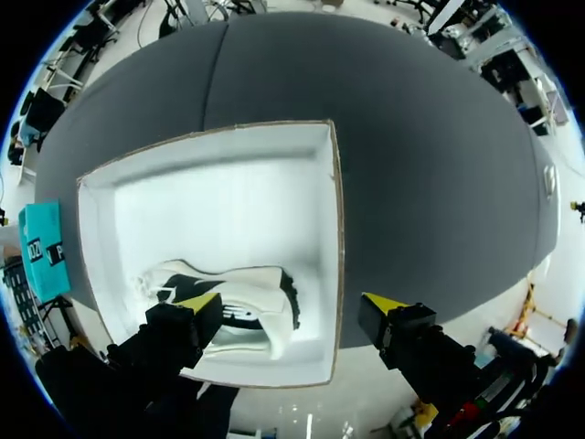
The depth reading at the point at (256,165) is twenty-five centimetres.
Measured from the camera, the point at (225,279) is twenty-three centimetres away.
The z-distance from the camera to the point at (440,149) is twenty-five centimetres.
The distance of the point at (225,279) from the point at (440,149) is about forty-one centimetres.
